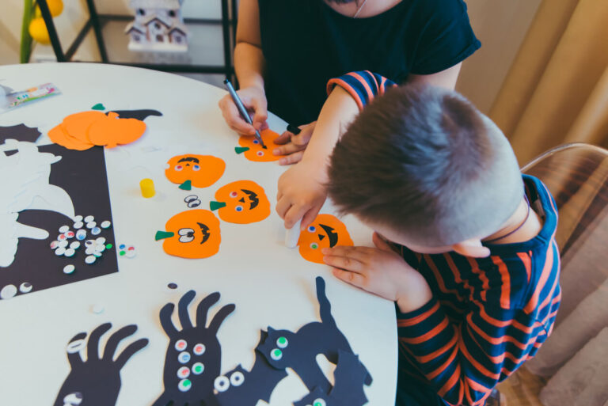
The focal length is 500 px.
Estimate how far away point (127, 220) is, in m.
0.658
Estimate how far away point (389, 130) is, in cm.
48.3
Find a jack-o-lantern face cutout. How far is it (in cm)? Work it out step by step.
Pixel: (191, 234)
Opposite edges: (156, 239), (218, 230)
Apparent size = √((218 − 156)² + (239 − 230)²) = 63 px
Real size ≈ 8.2 cm
Distance from the camera = focal length × real size / apparent size = 500 × 8.2 / 63 = 65.1 cm
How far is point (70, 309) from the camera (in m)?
0.561
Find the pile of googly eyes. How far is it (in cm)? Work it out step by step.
Pixel: (81, 240)
Opposite edges: (55, 254), (111, 224)
Apparent size = √((111 − 55)² + (254 − 224)²) = 64 px
Real size ≈ 8.1 cm
Distance from the camera = focal length × real size / apparent size = 500 × 8.1 / 64 = 63.3 cm
